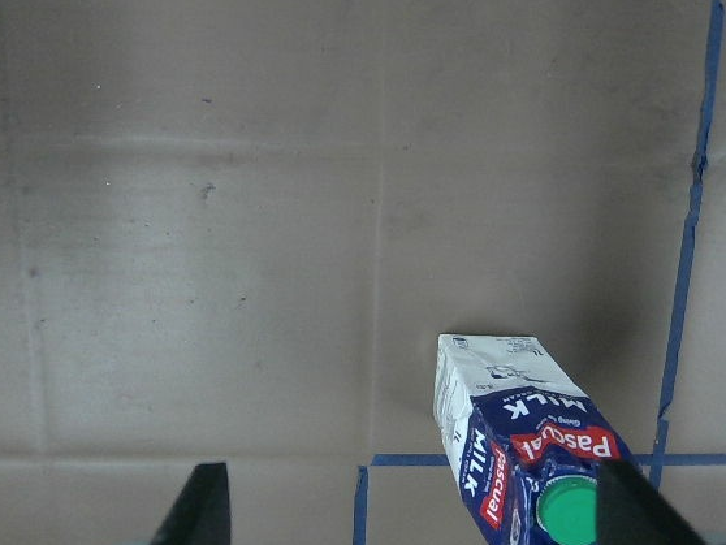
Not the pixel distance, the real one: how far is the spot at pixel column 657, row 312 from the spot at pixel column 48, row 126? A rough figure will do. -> 46 cm.
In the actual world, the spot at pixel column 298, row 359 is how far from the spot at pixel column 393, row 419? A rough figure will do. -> 9 cm.
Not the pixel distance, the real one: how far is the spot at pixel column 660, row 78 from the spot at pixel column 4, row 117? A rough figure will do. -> 45 cm.
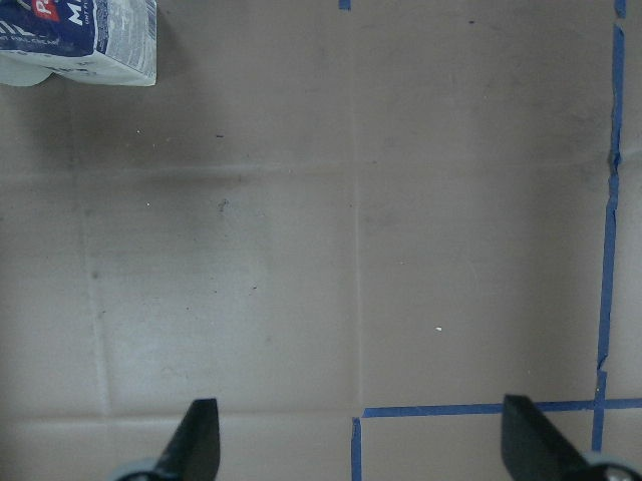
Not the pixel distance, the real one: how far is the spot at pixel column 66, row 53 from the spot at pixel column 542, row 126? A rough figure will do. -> 37 cm.
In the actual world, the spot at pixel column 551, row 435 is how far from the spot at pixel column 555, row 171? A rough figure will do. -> 35 cm.
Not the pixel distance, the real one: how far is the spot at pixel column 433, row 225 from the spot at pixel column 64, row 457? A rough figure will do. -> 43 cm.
